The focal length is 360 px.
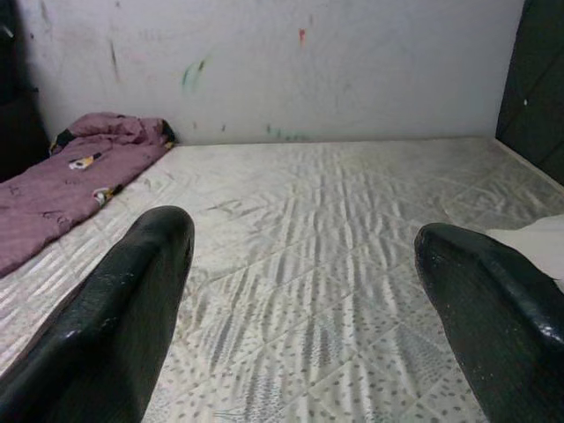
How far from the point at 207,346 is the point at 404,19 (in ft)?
3.835

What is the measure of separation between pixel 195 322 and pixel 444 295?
0.578 metres

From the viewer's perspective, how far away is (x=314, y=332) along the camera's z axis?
57.2 centimetres

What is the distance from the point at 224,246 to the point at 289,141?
735 mm

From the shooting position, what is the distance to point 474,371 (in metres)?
0.078

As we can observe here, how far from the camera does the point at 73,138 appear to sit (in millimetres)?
1462

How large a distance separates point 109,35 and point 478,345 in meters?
1.590

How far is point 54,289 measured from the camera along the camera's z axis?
72.2 cm

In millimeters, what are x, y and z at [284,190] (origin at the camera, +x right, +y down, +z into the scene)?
(9, -55, 1030)

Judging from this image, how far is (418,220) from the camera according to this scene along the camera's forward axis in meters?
0.848

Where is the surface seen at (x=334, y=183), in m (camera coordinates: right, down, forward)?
(0.156, -0.076, 1.050)

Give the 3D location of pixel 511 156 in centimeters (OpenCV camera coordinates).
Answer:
(72.9, -16.8, 112.3)

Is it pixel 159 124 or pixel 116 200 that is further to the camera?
pixel 159 124

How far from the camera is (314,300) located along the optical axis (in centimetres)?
63.6

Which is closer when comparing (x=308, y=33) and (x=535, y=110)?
(x=535, y=110)

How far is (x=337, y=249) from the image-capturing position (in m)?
0.763

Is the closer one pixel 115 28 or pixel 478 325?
pixel 478 325

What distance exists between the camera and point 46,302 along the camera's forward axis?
0.688m

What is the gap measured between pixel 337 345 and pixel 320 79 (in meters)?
1.025

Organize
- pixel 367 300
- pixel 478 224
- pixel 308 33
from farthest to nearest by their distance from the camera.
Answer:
pixel 308 33, pixel 478 224, pixel 367 300

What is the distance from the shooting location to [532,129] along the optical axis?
1.056 meters

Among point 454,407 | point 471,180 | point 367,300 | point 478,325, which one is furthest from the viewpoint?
point 471,180

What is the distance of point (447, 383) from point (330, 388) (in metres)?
0.158
